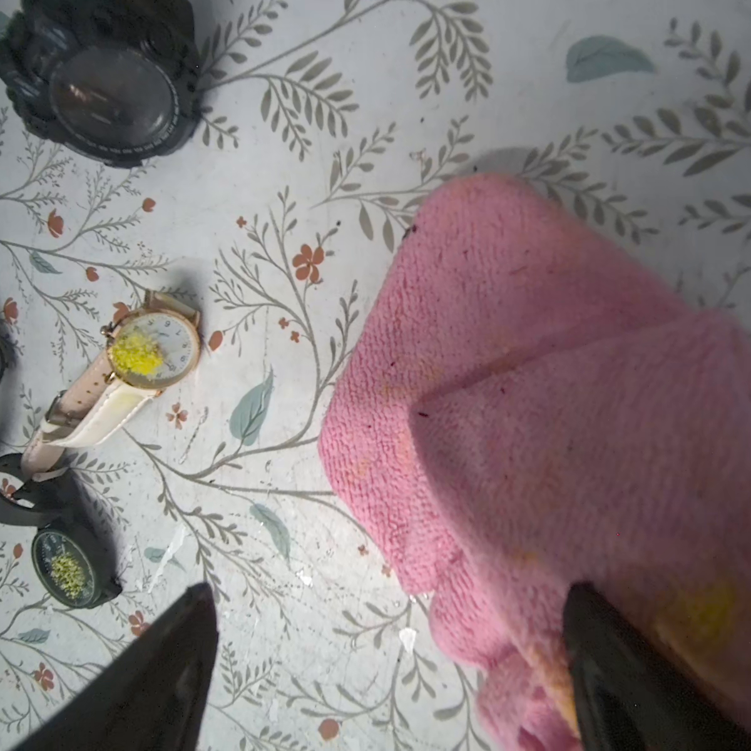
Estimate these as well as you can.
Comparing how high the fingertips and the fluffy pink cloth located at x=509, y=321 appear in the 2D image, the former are lower.
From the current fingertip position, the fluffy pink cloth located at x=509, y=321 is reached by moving 3 cm to the right, 4 cm up and 5 cm forward.
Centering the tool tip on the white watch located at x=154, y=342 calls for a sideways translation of 9 cm to the left.
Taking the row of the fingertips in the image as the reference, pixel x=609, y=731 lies below it.
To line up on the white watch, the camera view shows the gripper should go up.
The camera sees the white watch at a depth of 16 cm.
